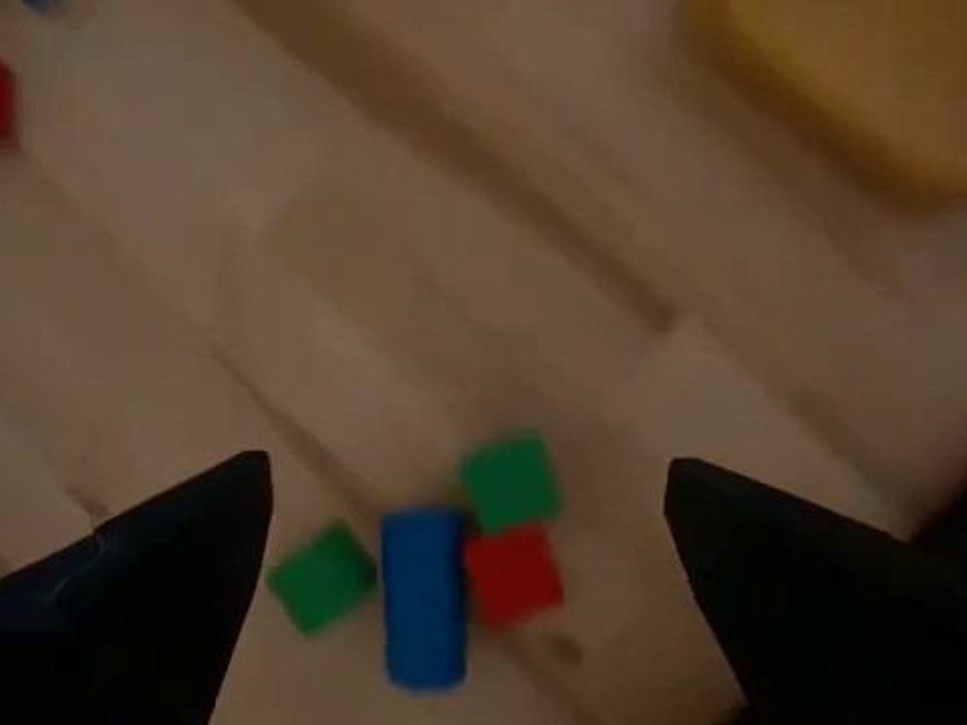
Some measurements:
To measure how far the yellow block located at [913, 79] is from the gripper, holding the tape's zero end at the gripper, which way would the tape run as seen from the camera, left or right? Right.
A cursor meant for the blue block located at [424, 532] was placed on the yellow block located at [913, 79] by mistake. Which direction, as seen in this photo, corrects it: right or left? Left.
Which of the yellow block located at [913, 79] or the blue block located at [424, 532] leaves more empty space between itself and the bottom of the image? The yellow block.
